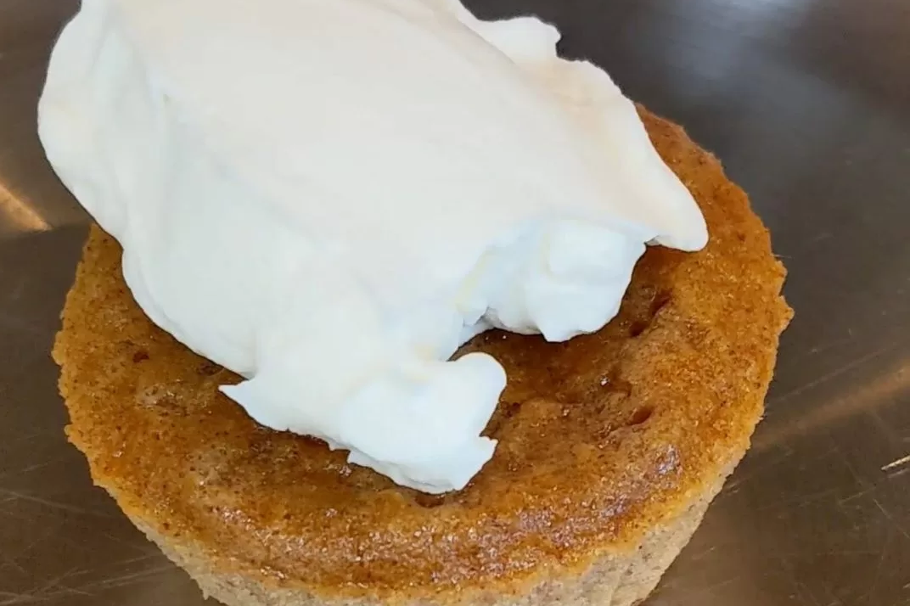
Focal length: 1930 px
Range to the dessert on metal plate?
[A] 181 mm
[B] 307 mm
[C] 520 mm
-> A
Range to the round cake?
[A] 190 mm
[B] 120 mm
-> A
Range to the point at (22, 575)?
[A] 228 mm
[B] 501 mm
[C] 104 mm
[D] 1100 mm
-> A
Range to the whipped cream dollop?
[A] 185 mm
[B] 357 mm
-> A
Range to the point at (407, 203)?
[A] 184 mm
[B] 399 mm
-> A
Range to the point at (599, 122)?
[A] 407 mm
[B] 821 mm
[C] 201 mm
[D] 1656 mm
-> C
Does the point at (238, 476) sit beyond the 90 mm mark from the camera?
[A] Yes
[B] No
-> A
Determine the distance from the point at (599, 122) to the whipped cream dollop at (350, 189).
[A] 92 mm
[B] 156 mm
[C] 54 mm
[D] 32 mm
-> D
